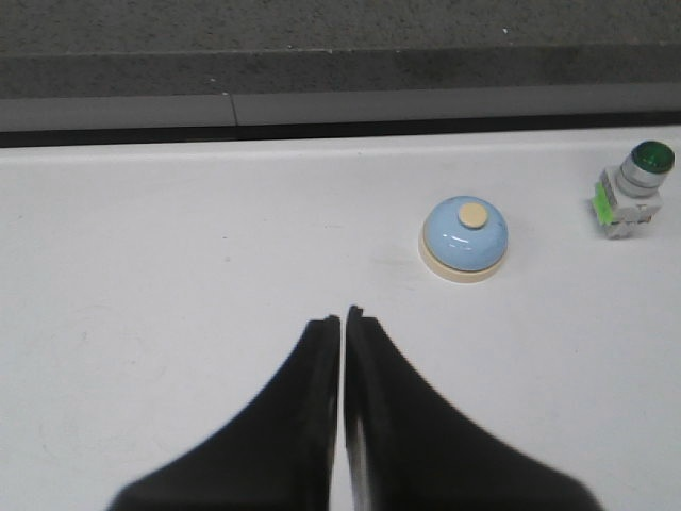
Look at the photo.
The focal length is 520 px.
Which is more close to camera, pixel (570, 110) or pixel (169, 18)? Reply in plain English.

I'd say pixel (169, 18).

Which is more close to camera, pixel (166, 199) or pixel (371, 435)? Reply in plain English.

I'd say pixel (371, 435).

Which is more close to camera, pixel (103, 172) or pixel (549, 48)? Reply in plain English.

I'd say pixel (549, 48).

